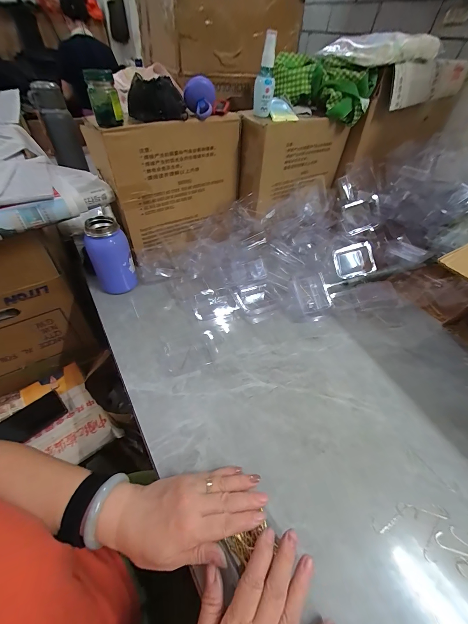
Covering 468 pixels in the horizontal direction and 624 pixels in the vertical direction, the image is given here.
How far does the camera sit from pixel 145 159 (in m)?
0.473

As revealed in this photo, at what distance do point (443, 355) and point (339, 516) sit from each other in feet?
1.191

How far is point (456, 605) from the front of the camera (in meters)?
0.261

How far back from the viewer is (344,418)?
15.15 inches

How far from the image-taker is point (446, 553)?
0.287m

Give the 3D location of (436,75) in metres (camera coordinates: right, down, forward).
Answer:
(0.472, -0.550, 0.592)

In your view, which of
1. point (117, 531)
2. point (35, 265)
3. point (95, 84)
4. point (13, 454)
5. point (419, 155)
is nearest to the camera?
point (117, 531)

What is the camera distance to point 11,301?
0.561 meters

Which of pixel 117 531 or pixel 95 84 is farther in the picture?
pixel 95 84

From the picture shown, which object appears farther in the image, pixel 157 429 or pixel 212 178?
pixel 212 178

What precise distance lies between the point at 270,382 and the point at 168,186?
1.434ft

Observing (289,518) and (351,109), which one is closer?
(289,518)

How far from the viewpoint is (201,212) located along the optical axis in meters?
0.612

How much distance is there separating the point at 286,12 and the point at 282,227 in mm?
510

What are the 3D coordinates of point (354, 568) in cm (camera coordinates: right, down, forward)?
(13.0, 27.5, 27.3)

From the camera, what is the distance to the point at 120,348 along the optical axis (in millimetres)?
451

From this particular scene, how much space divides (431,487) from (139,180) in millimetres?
666

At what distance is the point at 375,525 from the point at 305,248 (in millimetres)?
532

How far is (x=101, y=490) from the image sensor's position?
0.281 metres

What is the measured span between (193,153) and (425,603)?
72.4 centimetres

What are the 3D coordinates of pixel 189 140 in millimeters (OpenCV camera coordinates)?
(-86, -334, 494)

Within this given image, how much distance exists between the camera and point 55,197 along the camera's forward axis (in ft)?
1.477

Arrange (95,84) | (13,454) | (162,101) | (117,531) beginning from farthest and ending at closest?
(162,101)
(95,84)
(13,454)
(117,531)
